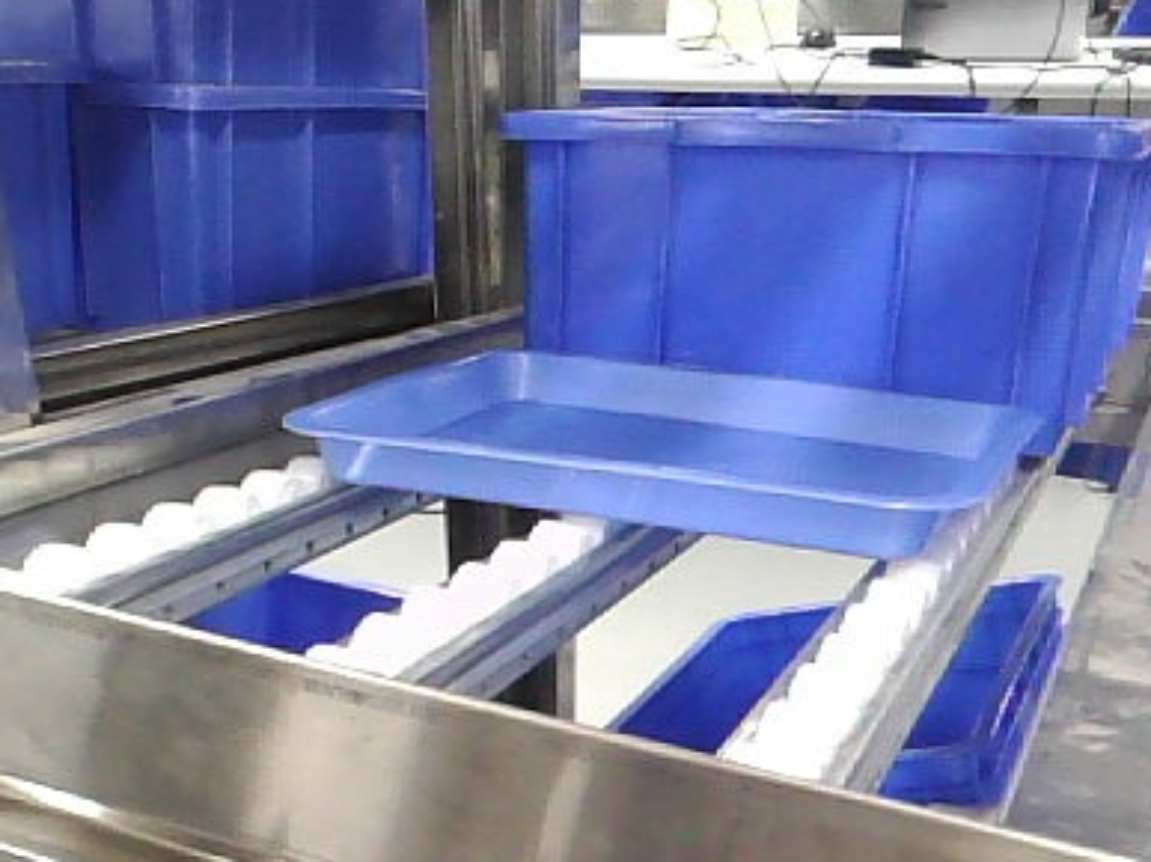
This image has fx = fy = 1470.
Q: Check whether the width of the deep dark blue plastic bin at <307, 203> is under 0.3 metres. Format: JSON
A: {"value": true}
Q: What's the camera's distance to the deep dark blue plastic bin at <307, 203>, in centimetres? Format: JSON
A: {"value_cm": 100}
